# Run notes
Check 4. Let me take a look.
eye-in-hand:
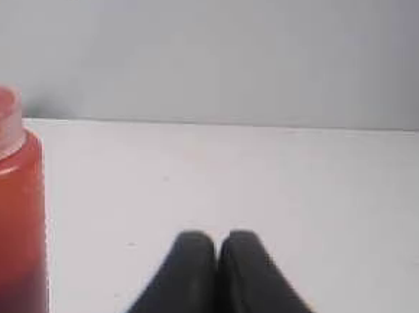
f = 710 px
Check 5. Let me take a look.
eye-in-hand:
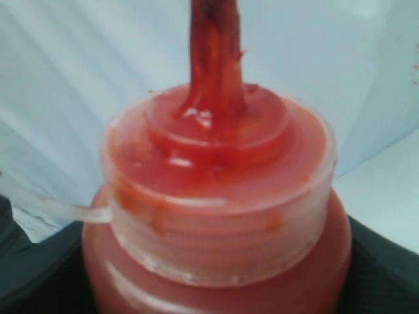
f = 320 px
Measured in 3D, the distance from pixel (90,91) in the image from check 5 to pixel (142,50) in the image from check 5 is one hundred eighty millimetres.
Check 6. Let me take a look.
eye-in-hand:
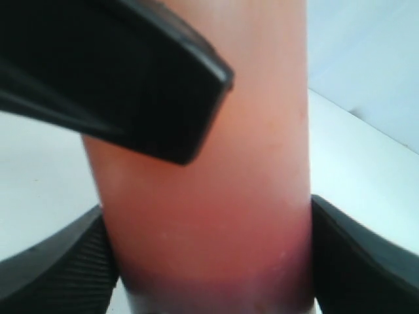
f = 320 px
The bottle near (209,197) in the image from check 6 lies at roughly seventy-seven millimetres from the camera.
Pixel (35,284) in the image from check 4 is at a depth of three hundred forty-eight millimetres.
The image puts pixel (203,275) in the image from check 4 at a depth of one hundred millimetres.
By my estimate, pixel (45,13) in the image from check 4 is six hundred eighty-nine millimetres from the camera.
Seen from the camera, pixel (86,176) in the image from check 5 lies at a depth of nine hundred twenty-nine millimetres.
